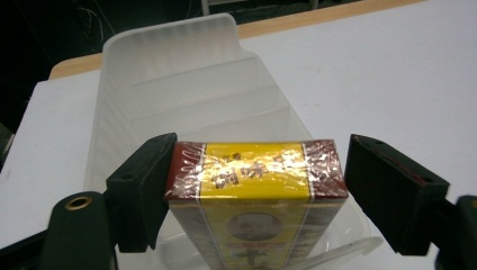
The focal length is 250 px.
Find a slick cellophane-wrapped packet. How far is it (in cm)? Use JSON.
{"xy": [255, 196], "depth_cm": 8.7}
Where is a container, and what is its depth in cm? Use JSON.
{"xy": [186, 86], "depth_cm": 24.3}
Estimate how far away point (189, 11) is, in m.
1.615
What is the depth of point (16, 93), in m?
1.067
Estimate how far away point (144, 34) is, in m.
0.234
